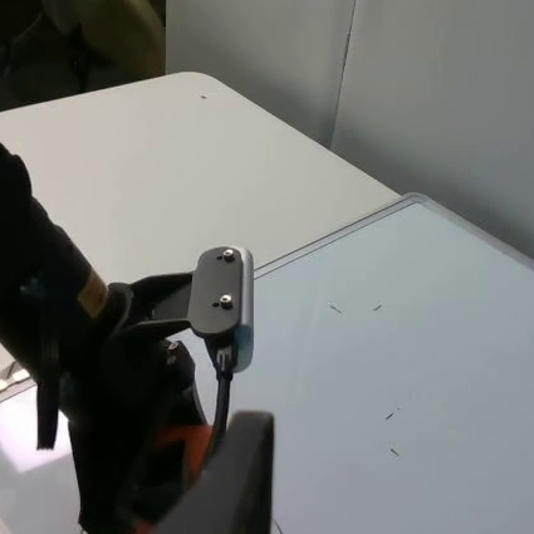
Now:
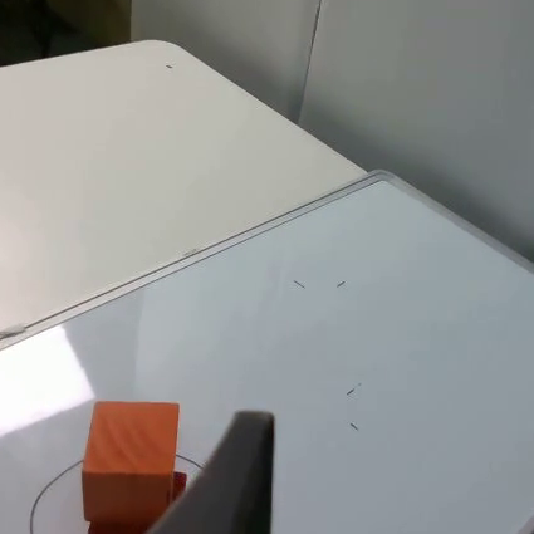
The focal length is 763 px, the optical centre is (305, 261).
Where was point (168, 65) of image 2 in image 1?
[202, 96]
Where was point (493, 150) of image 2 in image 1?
[527, 170]
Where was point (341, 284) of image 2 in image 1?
[377, 308]
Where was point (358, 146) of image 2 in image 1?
[391, 169]
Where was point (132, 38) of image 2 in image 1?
[167, 70]
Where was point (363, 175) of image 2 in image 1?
[397, 198]
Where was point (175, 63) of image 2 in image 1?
[208, 94]
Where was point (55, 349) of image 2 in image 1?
hidden
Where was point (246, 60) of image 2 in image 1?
[278, 88]
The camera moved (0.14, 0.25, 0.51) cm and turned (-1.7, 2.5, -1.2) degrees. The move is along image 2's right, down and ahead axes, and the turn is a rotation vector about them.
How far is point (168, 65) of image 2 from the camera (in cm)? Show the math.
Match in image 1: (202, 96)
Lens distortion: small
Without the rotation = (202, 96) rotated by (1.7, -2.5, 1.2) degrees = (171, 68)
Parallax in x = 171 − 168 = 3 px, too small to triangulate
Depth ≈ 105.2 cm
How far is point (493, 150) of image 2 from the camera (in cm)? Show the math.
Match in image 1: (527, 170)
Lens distortion: small
Without the rotation = (527, 170) rotated by (1.7, -2.5, 1.2) degrees = (494, 152)
Parallax in y = 152 − 150 = 2 px, too small to triangulate
Depth ≈ 84.2 cm
